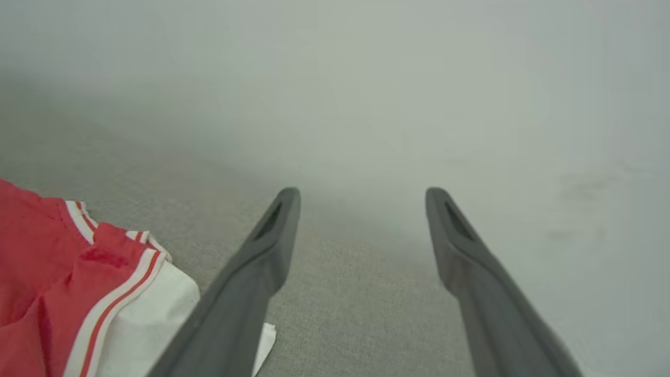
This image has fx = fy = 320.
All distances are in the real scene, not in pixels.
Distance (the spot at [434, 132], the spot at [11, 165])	48.5 cm
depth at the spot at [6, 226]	24.9 cm
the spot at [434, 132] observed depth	46.4 cm
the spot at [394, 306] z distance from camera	32.2 cm
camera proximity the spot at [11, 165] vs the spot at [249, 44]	the spot at [11, 165]
